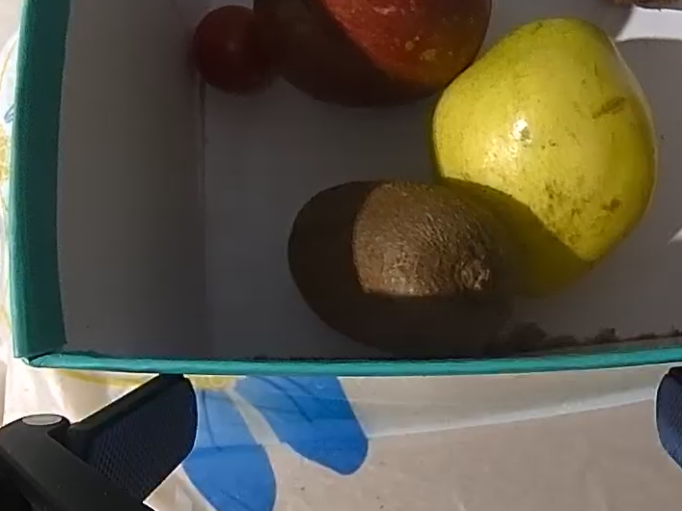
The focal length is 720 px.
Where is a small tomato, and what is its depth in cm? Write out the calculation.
Location: (228, 49)
Edge pixels: (212, 10), (243, 94)
Apparent span = √((243 - 212)² + (94 - 10)²) = 90 px
Real span ≈ 2.7 cm
Depth = focal length × real span / apparent span = 720 × 2.7 / 90 = 21.6 cm
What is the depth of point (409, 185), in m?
0.165
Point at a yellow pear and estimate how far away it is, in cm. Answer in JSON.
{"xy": [541, 135], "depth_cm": 16.5}
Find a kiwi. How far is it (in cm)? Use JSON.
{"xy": [408, 257], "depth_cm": 15.2}
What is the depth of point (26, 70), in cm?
11.5
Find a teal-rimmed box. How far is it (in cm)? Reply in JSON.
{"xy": [35, 101], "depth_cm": 11.7}
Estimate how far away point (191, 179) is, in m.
0.207
